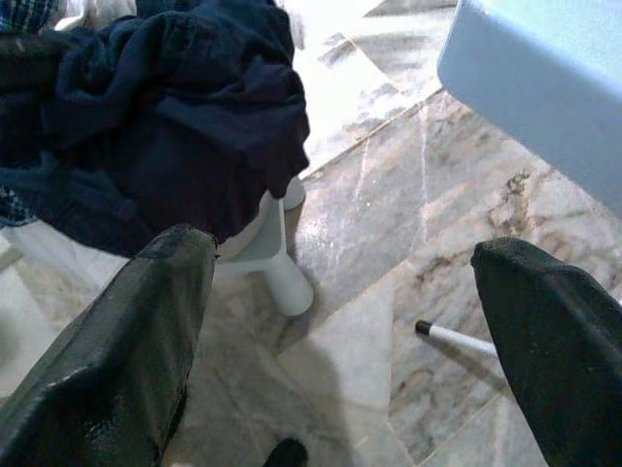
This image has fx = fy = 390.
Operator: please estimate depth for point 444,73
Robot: 177 millimetres
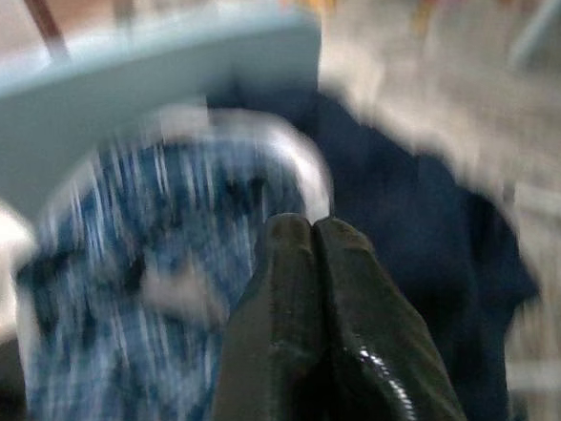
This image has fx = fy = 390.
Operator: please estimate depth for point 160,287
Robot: 239 millimetres
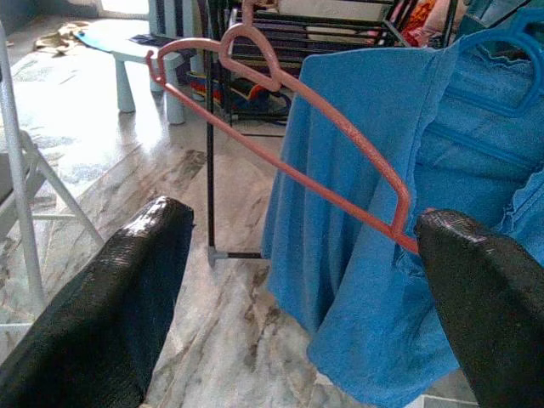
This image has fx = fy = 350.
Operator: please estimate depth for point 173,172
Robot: 1295 millimetres
